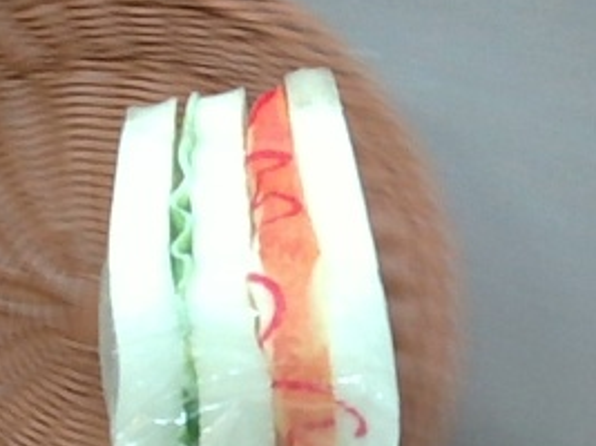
Prompt: Which lies at the greater depth: the point at (418, 438) or the point at (168, 228)?
Response: the point at (418, 438)

Prompt: At which pixel can you see a sandwich, and how far away, in m?
Response: (251, 409), 0.147 m

Prompt: Could you estimate how far the point at (592, 83) is from the camera?
Response: 0.376 m

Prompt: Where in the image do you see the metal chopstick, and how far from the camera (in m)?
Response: I can't tell, because I don't see any metal chopstick.

